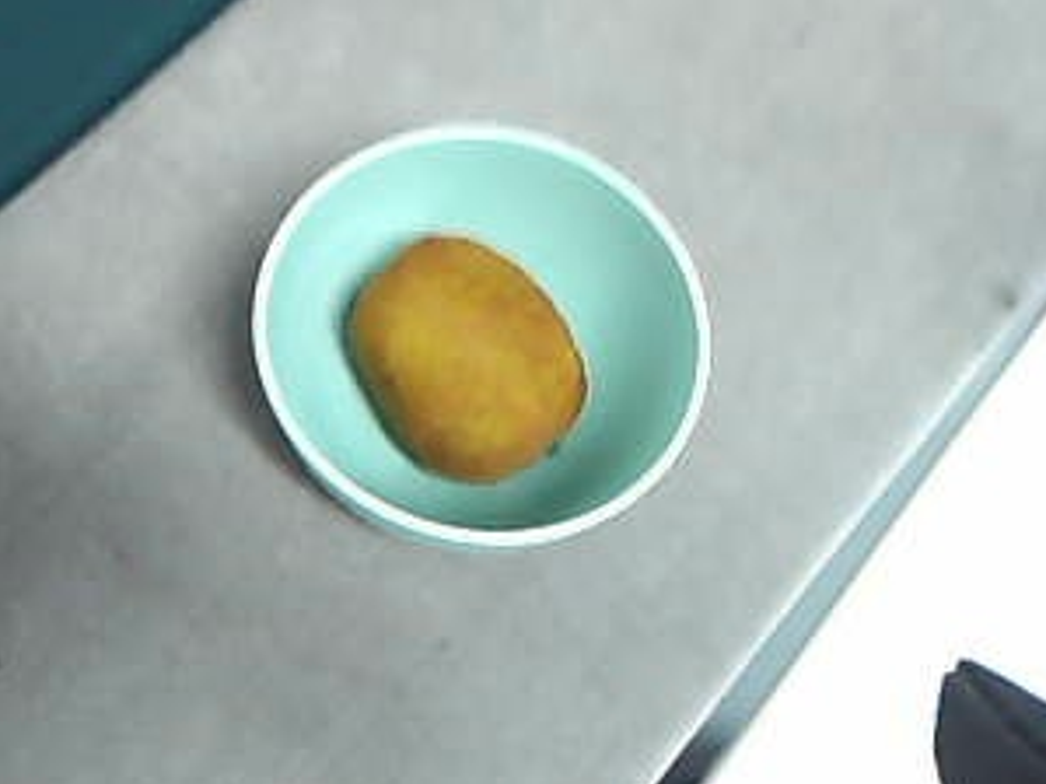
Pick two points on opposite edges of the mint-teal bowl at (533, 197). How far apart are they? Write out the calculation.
Physical size ~ 12.3 cm
Edges: (253, 336), (708, 336)
Size in the image = 708 - 253 = 455 px
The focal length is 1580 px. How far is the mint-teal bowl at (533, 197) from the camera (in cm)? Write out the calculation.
Depth = focal length * physical size / size in the image = 1580 * 12.3 / 455 = 42.7 cm
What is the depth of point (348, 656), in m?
0.433
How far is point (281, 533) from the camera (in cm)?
44.7
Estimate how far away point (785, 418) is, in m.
0.471
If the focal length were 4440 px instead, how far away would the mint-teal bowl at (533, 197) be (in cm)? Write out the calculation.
Depth = focal length * physical size / size in the image = 4440 * 12.3 / 455 = 120.0 cm
